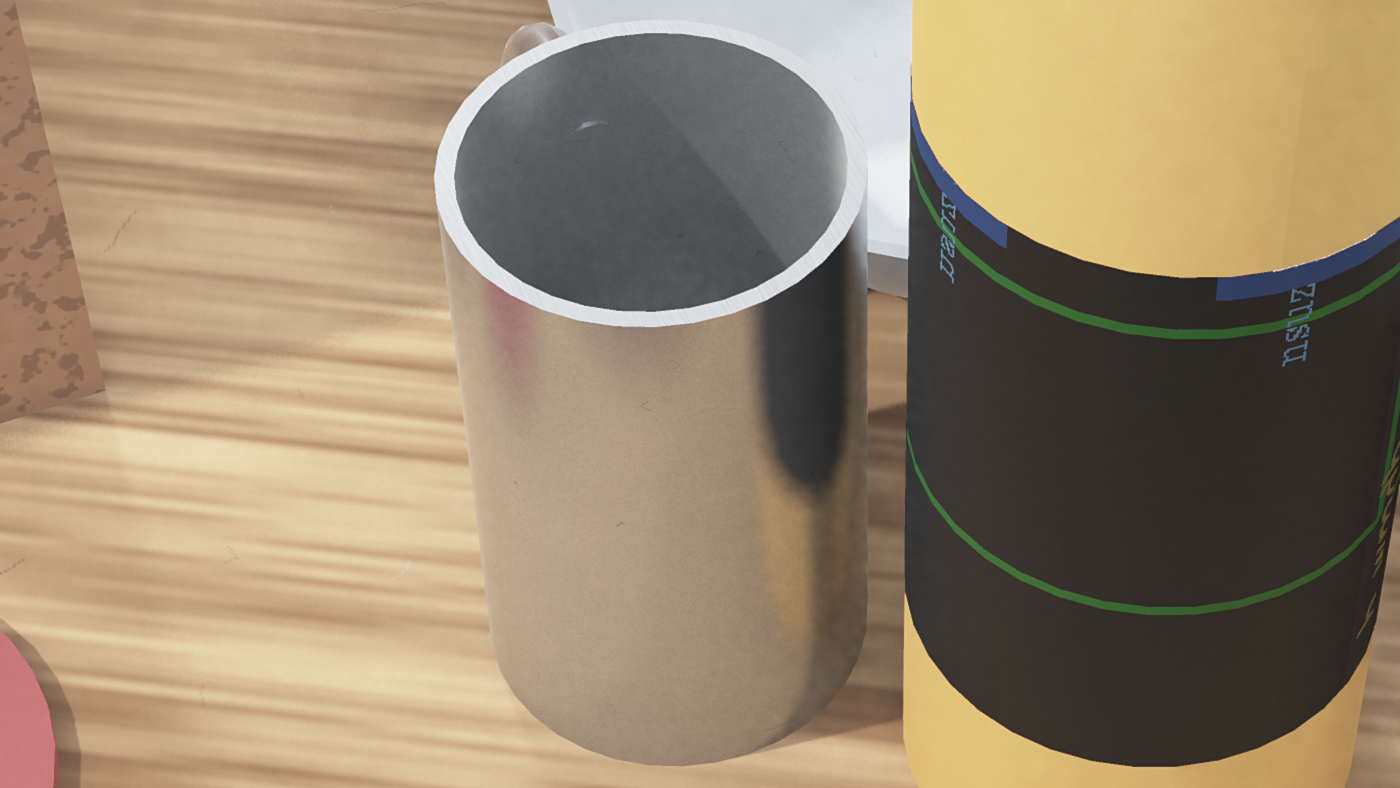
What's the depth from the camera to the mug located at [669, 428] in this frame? 550 mm.
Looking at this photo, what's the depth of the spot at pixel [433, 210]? 704 mm.
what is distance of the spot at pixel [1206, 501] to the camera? 515 mm.
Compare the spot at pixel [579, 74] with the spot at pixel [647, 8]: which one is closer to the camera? The spot at pixel [579, 74].
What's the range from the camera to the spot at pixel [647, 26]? 576 mm.
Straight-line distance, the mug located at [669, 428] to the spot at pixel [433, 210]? 166 mm.
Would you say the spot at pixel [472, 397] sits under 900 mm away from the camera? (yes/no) Yes.
